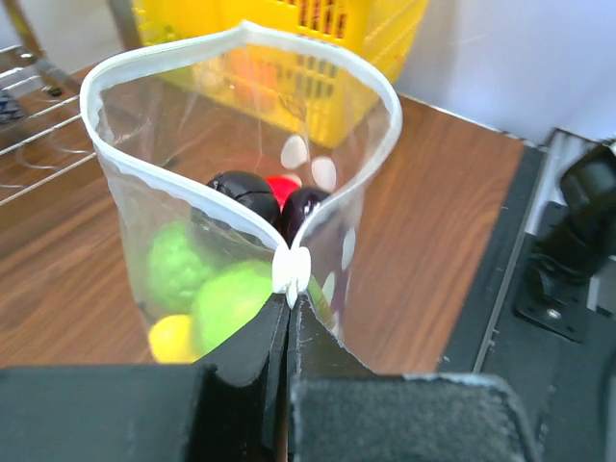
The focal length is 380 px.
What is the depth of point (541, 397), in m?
0.340
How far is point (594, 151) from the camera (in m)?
0.354
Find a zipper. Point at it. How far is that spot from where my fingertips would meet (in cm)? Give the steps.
Where the fingertips would meet: at (293, 296), depth ≈ 14.8 cm
Zipper: at (291, 271), depth ≈ 12.4 cm
Ahead = object depth − fingertip depth = 12.4 − 14.8 = -2.4 cm
Right of the fingertips ≈ 0.1 cm
Down from the fingertips ≈ -1.2 cm
Straight-line distance = √(ahead² + right² + down²) = √((-2.4)² + 0.1² + (-1.2)²) = 2.7 cm
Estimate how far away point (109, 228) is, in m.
0.430
